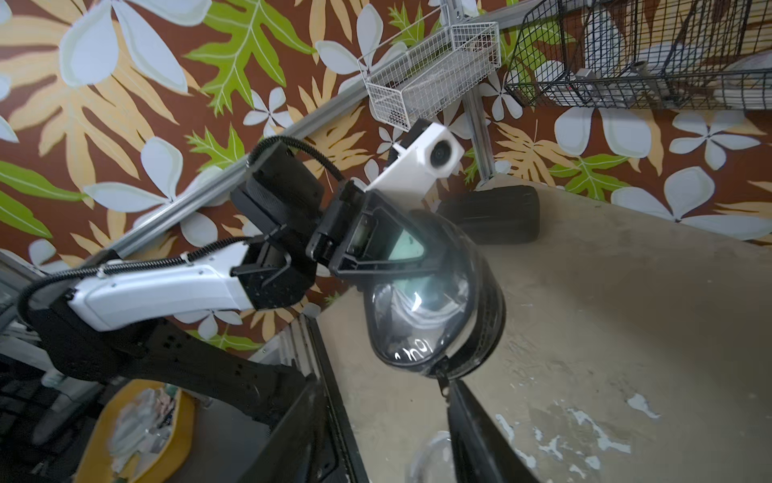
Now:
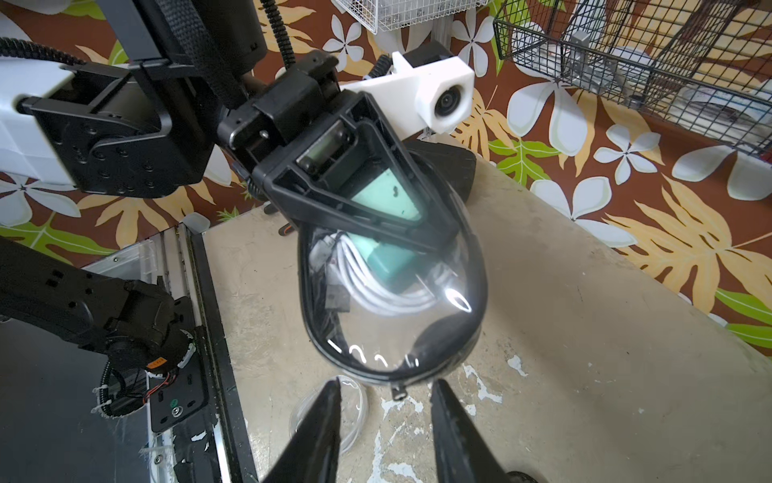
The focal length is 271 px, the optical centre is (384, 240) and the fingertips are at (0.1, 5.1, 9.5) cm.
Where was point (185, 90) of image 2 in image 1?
[295, 234]
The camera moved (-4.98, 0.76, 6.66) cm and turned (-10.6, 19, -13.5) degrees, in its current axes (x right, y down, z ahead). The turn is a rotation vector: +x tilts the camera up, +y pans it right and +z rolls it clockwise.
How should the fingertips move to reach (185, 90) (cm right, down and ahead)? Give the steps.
Same point in image 1: (295, 234)
Lens distortion: small, but non-square pixels can throw off triangulation
Estimated depth ≈ 16.8 cm
Right of the camera ≈ -12.3 cm
Down from the camera ≈ -8.7 cm
Offset = (right, down, depth) - fingertips = (-12.3, -8.7, 16.8) - (0.1, 5.1, 9.5) = (-12.4, -13.8, 7.3) cm
Would the fingertips close on that exact spot? no
